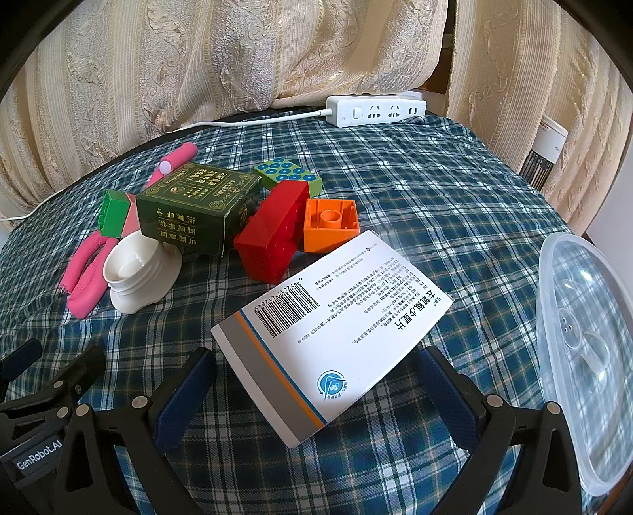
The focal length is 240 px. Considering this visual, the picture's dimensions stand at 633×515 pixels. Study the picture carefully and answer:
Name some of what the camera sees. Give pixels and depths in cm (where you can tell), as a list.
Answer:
- white power strip (376, 110): 29.5 cm
- white medicine box (335, 329): 10.2 cm
- clear plastic container (585, 337)
- red block (273, 234): 12.2 cm
- dark green box (194, 209): 11.9 cm
- orange block (330, 226): 13.6 cm

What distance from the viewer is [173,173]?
0.139 metres

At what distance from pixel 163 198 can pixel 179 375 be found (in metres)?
0.099

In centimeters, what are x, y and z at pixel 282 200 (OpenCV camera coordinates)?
(-2.1, -4.6, 13.9)

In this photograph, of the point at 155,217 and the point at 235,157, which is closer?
the point at 155,217

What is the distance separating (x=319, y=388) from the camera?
0.088 metres

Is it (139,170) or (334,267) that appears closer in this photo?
(334,267)

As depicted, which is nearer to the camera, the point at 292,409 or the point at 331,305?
the point at 292,409

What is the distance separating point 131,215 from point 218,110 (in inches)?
11.72

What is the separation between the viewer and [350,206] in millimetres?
147

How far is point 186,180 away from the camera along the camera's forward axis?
136 millimetres

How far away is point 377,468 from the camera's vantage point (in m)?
0.082

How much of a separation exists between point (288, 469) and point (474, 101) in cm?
63.3

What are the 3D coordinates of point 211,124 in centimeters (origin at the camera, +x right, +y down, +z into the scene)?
(-17.7, -25.5, 31.6)

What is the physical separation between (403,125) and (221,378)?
1.338ft

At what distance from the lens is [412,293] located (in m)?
0.112

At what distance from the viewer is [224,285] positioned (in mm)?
139

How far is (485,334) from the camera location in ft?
0.388
